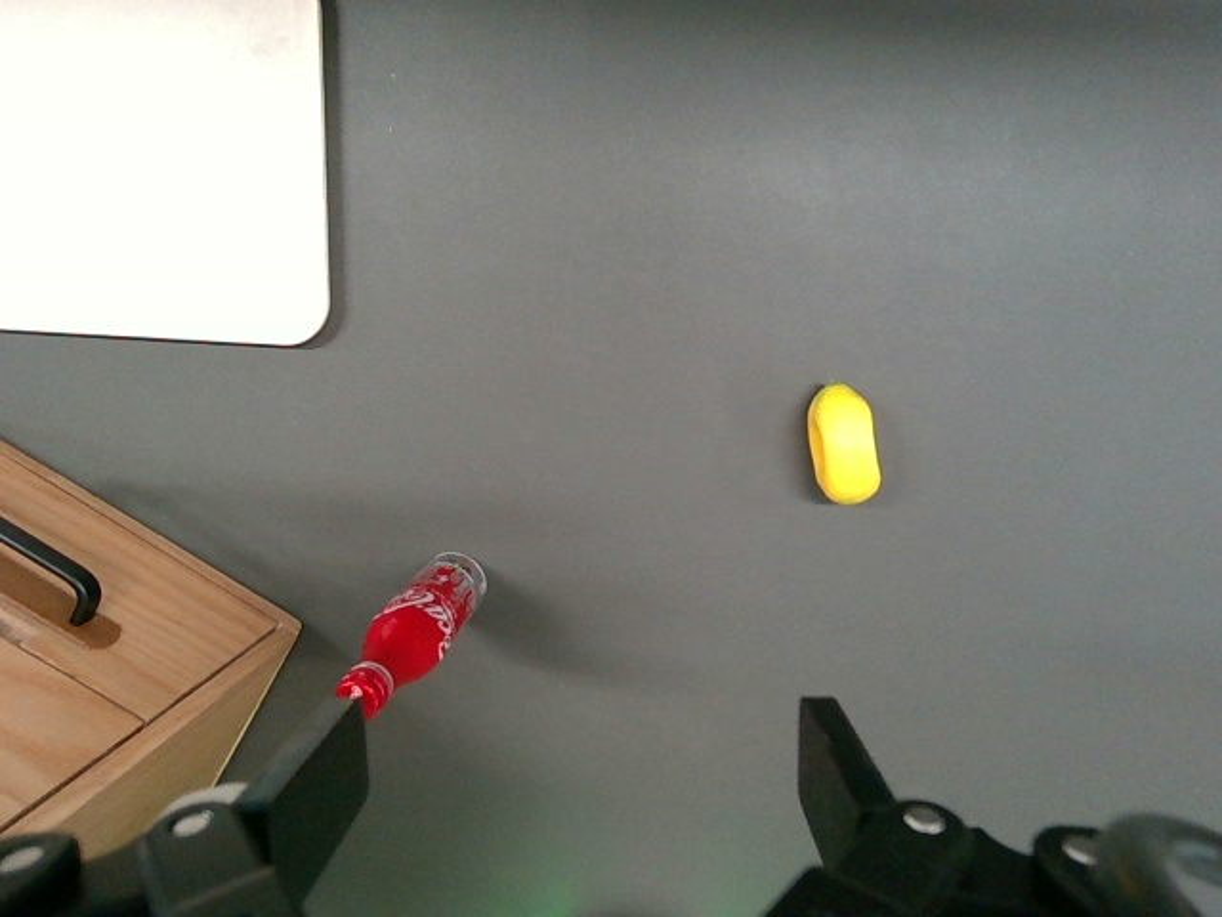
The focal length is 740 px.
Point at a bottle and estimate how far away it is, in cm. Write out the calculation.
Position in the image: (409, 635)
Opposite edges: (384, 608), (440, 659)
Size in the image = √((440 − 384)² + (659 − 608)²) = 76 px
Real size ≈ 5.0 cm
Depth = focal length × real size ÷ size in the image = 740 × 5.0 ÷ 76 = 48.7 cm
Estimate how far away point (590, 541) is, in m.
0.573
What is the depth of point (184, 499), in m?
0.593
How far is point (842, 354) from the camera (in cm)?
52.9
